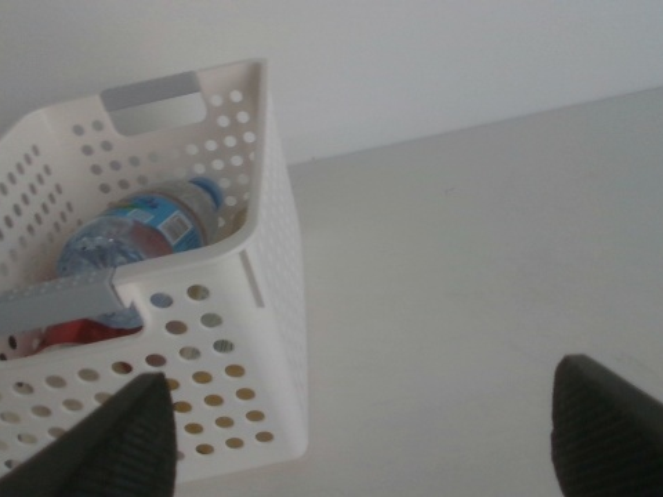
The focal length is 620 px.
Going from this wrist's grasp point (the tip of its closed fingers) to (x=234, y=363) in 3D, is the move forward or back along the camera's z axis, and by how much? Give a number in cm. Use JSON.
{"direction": "forward", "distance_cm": 16.3}

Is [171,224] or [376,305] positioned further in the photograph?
[376,305]

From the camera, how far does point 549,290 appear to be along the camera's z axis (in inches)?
15.79

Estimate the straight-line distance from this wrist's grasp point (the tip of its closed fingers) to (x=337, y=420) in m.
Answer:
0.242

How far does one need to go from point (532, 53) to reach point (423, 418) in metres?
0.416

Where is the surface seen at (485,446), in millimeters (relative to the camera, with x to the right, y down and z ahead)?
(77, 100, 312)

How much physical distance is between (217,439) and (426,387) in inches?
4.68

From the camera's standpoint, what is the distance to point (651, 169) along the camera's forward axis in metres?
0.497

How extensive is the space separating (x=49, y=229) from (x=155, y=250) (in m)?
0.148

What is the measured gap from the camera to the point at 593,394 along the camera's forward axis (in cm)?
9.9

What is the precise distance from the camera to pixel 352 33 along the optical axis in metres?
0.591

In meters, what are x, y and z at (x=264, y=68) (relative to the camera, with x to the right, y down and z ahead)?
(-0.047, -0.127, 0.444)

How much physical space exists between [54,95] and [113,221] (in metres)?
0.312

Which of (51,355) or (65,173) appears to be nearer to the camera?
(51,355)

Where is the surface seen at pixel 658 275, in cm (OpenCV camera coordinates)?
(20.6, 1.7, 38.8)

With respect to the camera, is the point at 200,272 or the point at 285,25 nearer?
the point at 200,272

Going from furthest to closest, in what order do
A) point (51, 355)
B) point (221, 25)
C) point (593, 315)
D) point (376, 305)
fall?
1. point (221, 25)
2. point (376, 305)
3. point (593, 315)
4. point (51, 355)

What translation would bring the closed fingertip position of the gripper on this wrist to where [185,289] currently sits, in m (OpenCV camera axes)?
(-0.066, -0.013, 0.133)

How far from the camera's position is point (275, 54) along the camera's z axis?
1.968 feet

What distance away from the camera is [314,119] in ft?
2.096

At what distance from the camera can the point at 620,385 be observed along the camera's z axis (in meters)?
0.099

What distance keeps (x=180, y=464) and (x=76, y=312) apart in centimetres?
11.8

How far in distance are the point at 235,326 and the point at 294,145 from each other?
411 millimetres

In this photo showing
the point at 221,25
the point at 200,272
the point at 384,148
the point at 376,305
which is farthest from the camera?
the point at 384,148

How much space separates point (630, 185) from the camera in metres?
0.482

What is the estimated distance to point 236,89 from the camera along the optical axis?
0.474m

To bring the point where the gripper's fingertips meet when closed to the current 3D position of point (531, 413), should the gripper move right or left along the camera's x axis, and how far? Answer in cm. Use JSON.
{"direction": "right", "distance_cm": 9.6}
